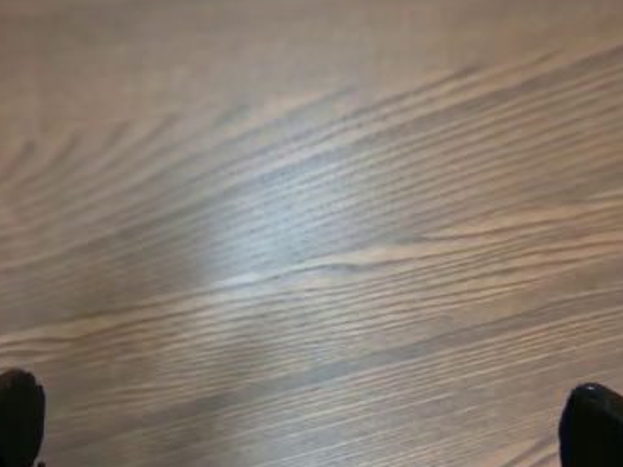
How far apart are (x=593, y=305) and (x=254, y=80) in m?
0.307

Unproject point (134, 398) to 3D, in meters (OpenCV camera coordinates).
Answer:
(-0.114, 0.106, 0.359)

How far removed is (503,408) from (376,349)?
4.14 inches

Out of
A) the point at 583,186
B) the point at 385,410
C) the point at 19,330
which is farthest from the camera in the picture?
the point at 583,186

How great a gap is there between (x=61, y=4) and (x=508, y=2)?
0.338 m

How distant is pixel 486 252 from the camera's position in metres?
0.412

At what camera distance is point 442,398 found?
0.397m

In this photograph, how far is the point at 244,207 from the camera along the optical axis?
1.252 ft

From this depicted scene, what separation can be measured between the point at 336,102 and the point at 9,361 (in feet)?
0.912

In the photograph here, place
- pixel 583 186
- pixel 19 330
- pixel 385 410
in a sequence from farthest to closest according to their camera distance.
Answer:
pixel 583 186, pixel 385 410, pixel 19 330

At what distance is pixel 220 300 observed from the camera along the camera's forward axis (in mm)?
374

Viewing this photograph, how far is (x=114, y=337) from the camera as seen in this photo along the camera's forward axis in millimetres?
359

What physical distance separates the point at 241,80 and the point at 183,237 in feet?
0.390

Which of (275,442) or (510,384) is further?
(510,384)

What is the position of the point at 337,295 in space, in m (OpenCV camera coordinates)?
(0.018, 0.043, 0.389)

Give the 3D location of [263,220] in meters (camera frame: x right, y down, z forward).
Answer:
(-0.034, -0.009, 0.383)

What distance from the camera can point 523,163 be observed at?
0.423m

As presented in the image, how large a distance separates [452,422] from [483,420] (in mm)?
23

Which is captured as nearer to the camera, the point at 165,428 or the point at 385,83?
the point at 165,428

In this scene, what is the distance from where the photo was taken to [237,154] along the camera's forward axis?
0.383m

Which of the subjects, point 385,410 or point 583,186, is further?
point 583,186

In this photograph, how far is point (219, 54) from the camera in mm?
386

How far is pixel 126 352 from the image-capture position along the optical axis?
14.17 inches
